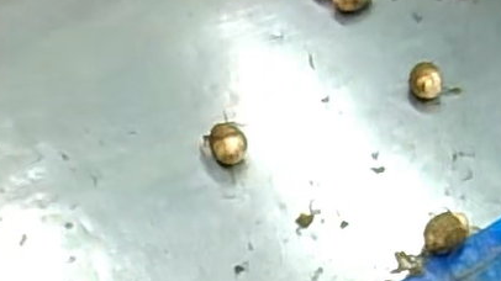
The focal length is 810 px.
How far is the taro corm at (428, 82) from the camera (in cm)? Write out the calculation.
Opposite edges: (425, 61), (425, 103)
Physical size ≈ 4.3 cm
Size in pixels = 103 - 61 = 42 px
Depth = focal length · physical size / size in pixels = 810 · 4.3 / 42 = 82.9 cm
